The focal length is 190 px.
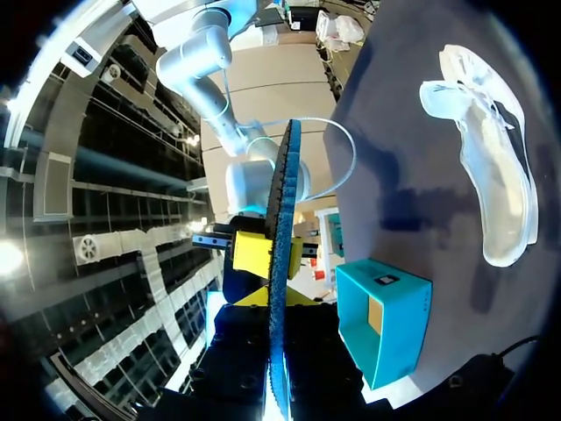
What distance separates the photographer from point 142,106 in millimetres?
3738

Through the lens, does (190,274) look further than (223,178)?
Yes

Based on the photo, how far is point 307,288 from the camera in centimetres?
231.9

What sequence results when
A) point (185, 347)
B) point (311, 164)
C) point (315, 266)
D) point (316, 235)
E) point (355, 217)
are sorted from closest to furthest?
point (355, 217) → point (316, 235) → point (315, 266) → point (311, 164) → point (185, 347)

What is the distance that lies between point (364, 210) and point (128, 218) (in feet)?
17.689

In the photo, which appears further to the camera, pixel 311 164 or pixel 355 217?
pixel 311 164

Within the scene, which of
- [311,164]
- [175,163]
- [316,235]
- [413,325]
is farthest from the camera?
[175,163]

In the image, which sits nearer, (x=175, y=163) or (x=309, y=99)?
(x=309, y=99)

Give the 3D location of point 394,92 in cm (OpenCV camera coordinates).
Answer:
(27.4, -28.8, 30.1)

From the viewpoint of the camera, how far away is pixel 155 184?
16.196ft

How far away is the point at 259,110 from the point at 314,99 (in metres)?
0.748

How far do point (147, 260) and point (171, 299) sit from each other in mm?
1448

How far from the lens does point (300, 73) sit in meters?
2.024

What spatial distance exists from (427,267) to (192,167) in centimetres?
751.2

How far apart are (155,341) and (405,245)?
233.14 inches

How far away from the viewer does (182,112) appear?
5.797 meters

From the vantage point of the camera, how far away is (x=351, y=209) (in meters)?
0.773

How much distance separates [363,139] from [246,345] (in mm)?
635

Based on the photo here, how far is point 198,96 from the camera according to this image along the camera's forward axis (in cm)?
36.8

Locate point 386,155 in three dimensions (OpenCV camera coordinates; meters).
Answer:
(0.294, -0.162, 0.428)

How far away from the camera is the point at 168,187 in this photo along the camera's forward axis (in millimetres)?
5582

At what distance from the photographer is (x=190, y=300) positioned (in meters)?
5.497

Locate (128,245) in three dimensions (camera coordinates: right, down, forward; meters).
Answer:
(-3.897, 0.784, 3.599)
